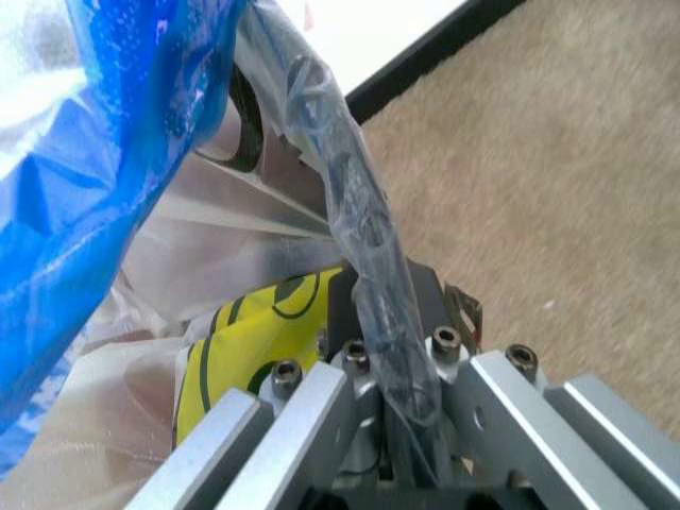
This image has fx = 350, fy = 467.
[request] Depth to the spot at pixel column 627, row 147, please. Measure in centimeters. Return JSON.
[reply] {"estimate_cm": 37.9}
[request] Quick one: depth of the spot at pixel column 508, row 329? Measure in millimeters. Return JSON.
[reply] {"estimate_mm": 373}
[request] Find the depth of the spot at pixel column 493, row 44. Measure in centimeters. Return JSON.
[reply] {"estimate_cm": 47.2}
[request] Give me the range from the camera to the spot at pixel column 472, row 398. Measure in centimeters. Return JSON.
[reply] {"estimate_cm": 8.2}
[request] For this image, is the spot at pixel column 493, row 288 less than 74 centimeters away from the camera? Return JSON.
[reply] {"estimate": true}
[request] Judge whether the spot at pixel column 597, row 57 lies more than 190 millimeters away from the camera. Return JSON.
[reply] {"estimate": true}
